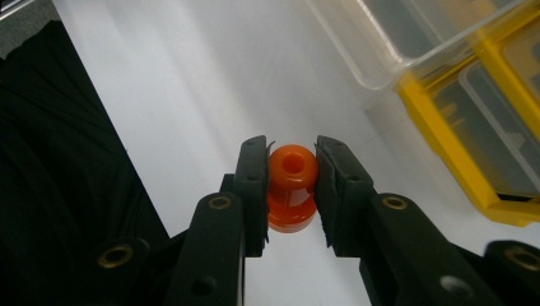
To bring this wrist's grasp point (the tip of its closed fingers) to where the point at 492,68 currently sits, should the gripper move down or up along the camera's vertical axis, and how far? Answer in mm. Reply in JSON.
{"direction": "up", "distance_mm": 61}

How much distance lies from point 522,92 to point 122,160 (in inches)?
16.56

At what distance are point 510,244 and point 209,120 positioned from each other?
0.275 m

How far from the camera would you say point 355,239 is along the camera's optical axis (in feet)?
0.258

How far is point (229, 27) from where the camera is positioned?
31.1cm

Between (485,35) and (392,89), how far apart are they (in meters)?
0.120

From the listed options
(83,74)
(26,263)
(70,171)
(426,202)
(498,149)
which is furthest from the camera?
(83,74)

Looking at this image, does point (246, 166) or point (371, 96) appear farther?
point (371, 96)

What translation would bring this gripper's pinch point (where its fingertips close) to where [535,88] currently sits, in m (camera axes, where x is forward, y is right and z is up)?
(0.053, 0.150, 0.045)

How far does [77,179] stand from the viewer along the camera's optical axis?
14.30 inches

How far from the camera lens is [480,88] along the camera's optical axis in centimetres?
18.8

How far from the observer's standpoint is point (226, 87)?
1.001 feet

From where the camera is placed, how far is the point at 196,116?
0.304 metres

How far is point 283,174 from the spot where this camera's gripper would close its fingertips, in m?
0.016

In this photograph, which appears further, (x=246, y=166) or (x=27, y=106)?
(x=27, y=106)

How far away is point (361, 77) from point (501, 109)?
0.137 meters

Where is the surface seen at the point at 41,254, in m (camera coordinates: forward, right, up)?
(0.316, -0.262, -0.117)

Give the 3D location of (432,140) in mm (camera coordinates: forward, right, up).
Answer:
(273, 161, 12)

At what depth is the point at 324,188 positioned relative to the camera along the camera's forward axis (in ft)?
0.296

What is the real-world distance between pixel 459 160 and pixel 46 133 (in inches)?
19.30

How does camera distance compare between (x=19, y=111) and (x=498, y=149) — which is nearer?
(x=498, y=149)

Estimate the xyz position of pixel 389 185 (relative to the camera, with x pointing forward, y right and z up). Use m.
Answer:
(0.284, 0.123, -0.034)

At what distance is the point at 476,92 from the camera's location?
0.191 metres

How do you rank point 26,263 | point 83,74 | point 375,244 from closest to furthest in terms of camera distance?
point 375,244, point 26,263, point 83,74

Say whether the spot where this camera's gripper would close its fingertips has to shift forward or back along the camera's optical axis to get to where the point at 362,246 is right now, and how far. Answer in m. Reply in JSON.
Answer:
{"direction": "back", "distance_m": 0.035}

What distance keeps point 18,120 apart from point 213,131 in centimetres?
28.4

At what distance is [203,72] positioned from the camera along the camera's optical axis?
1.012ft
